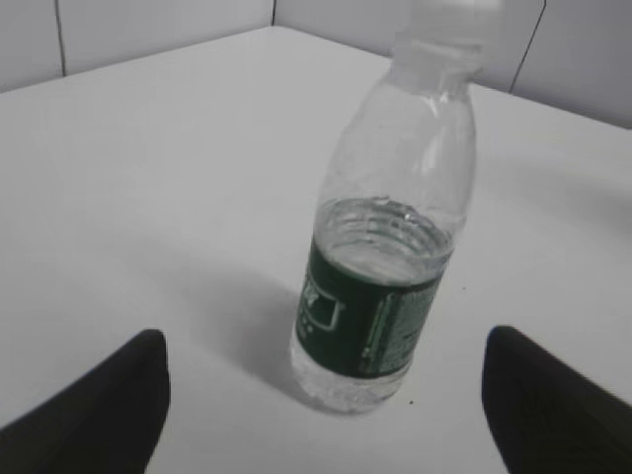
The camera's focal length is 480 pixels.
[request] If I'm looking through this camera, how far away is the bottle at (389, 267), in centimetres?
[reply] I'd say 17.0 cm.
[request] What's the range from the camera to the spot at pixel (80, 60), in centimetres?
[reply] Around 49.0 cm.
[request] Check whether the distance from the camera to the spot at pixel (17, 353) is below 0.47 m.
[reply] yes
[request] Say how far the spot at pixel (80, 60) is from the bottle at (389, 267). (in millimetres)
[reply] Roughly 449 mm.
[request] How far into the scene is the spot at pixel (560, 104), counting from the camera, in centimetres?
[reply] Depth: 65.6 cm.
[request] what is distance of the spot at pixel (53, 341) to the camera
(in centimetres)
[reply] The camera is 21.0 cm from the spot at pixel (53, 341).
